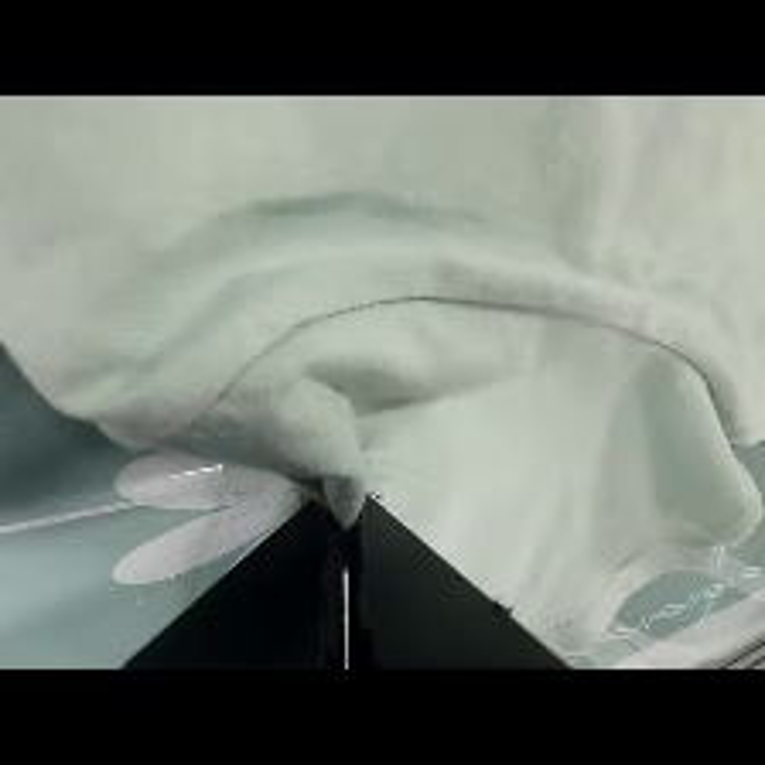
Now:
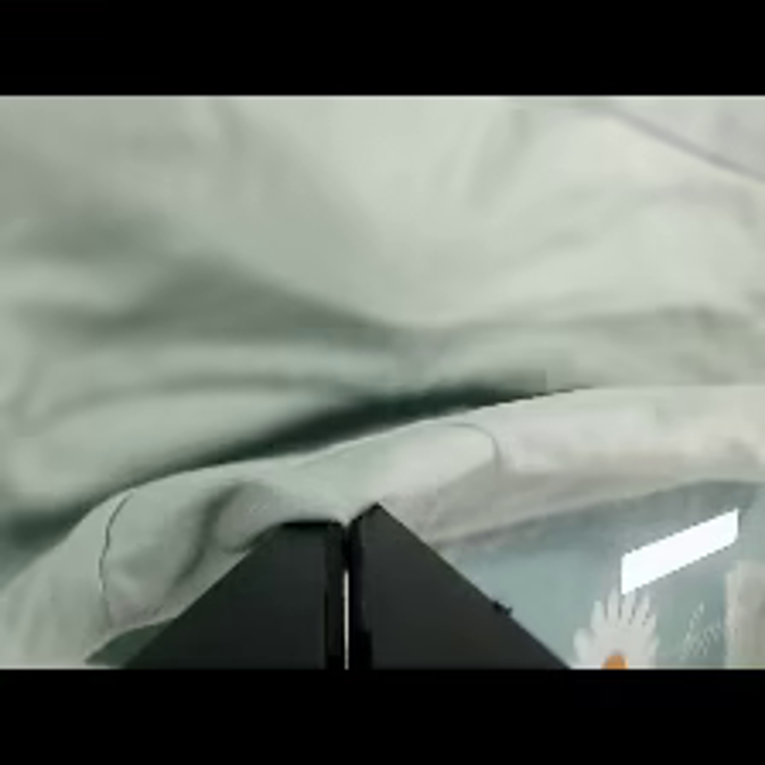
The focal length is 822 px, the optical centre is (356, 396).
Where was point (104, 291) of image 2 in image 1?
out of view
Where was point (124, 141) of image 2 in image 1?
out of view
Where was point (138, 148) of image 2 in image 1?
out of view
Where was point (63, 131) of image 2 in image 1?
out of view
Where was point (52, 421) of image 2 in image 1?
out of view
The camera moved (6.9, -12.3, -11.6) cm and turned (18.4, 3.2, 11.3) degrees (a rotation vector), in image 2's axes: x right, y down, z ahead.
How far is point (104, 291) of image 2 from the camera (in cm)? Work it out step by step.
Match in image 1: out of view, so can't triangulate
Estimated depth ≈ 26.1 cm
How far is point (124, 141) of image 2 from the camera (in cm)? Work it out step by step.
Match in image 1: out of view, so can't triangulate
Estimated depth ≈ 25.7 cm
